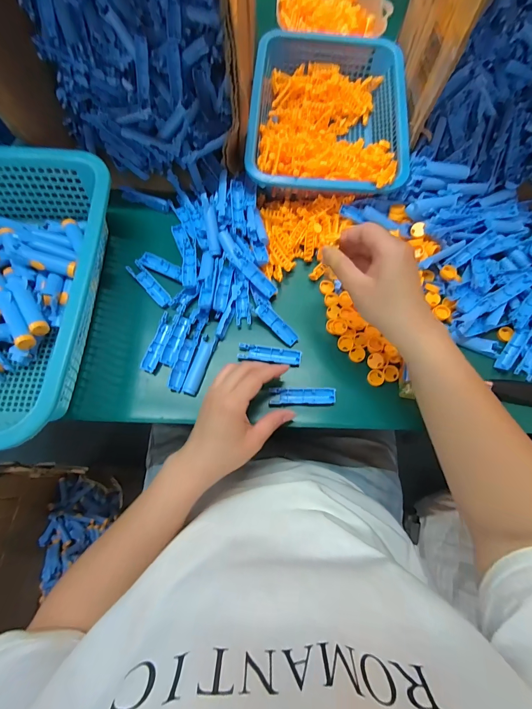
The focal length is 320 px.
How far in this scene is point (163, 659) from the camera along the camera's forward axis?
206mm

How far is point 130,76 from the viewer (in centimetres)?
43.9

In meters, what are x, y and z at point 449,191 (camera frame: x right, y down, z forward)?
(0.245, -0.217, 0.422)

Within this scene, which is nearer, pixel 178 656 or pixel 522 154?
pixel 178 656

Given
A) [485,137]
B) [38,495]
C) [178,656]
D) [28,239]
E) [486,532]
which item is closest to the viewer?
[178,656]

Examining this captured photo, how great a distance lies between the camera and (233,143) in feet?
1.36

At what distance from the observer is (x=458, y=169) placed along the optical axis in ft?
1.38

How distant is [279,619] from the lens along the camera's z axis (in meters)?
0.23

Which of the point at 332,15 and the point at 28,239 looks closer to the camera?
the point at 28,239

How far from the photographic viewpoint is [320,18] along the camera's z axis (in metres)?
0.52

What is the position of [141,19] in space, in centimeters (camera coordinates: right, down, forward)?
(-16.8, -45.1, 42.7)

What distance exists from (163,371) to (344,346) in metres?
0.23

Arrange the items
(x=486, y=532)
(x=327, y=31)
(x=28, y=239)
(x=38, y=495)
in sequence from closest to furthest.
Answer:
(x=486, y=532) → (x=28, y=239) → (x=327, y=31) → (x=38, y=495)

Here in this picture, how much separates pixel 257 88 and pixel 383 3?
0.956 ft

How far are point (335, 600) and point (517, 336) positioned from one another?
0.37 metres

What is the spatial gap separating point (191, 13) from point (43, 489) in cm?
105.0

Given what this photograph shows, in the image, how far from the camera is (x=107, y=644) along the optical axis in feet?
0.74

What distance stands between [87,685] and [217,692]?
0.284ft

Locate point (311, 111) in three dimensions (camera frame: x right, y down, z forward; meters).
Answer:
(0.071, -0.381, 0.496)

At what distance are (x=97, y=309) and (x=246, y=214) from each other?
236 millimetres

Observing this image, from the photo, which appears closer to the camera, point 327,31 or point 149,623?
point 149,623

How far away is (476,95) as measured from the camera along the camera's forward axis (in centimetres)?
44.2

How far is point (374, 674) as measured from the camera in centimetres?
19.6
